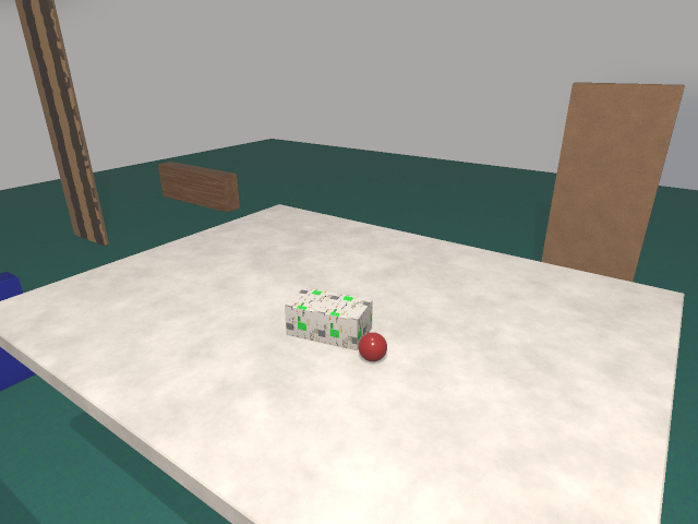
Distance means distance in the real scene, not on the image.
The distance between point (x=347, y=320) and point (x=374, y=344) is 6 centimetres.
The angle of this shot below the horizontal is 24°.
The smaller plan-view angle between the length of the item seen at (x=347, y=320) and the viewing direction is 68°.
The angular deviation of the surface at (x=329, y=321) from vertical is 0°.
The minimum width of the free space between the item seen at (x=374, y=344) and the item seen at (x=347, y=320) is 1 centimetre.
